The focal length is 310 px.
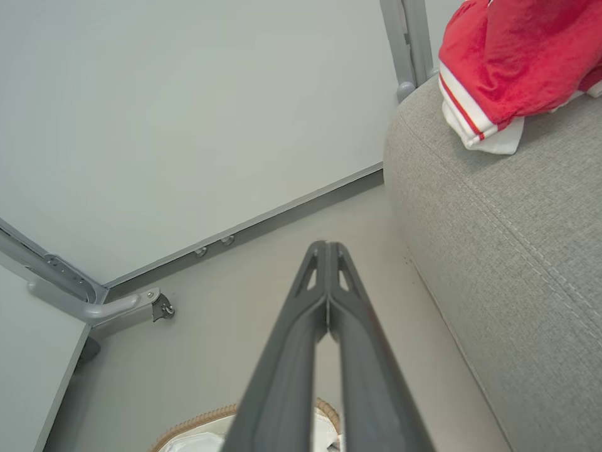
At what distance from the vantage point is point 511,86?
219 millimetres

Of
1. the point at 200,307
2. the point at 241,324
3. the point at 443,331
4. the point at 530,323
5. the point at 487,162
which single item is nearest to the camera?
the point at 530,323

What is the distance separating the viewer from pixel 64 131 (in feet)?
2.18

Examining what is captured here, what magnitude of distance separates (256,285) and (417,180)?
0.56 metres

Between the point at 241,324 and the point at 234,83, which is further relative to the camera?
the point at 241,324

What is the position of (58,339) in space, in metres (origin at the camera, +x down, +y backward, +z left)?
(0.277, -0.747, 0.593)

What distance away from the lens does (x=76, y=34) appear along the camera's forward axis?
55.9cm

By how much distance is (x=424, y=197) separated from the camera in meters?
0.32

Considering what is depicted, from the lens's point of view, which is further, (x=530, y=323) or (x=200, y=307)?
(x=200, y=307)

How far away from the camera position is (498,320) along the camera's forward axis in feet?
0.71

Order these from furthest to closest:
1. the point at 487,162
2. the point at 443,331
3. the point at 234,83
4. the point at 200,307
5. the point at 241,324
the point at 200,307 → the point at 241,324 → the point at 234,83 → the point at 443,331 → the point at 487,162

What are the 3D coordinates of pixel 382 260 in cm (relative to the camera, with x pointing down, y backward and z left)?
(7.4, -66.7, -17.8)

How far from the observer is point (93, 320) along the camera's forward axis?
2.739ft

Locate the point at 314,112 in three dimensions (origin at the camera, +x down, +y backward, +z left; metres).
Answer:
(-0.246, -0.690, -0.030)

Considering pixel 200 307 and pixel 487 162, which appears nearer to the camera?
pixel 487 162

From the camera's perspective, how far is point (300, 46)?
609 mm

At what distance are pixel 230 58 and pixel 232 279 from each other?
52.0cm

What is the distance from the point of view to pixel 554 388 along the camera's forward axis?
0.17 m

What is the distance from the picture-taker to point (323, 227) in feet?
2.72

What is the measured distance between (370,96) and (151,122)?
0.47 meters

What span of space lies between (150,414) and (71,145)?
1.976ft

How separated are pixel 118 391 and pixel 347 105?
86.5 cm

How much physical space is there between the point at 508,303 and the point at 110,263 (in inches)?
38.83
